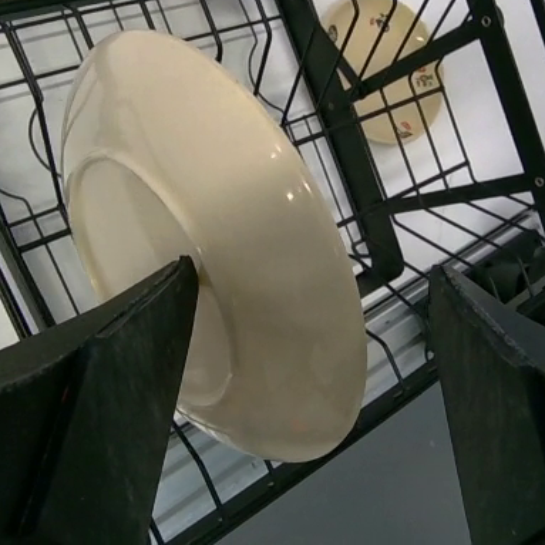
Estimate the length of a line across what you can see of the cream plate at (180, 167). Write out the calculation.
True size ≈ 12.5 cm
Opposite edges: (83, 65), (347, 431)
Apparent size = sqrt((347 - 83)^2 + (431 - 65)^2) = 451 px
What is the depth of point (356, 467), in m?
0.516
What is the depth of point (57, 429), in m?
0.077
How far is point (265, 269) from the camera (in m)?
0.131
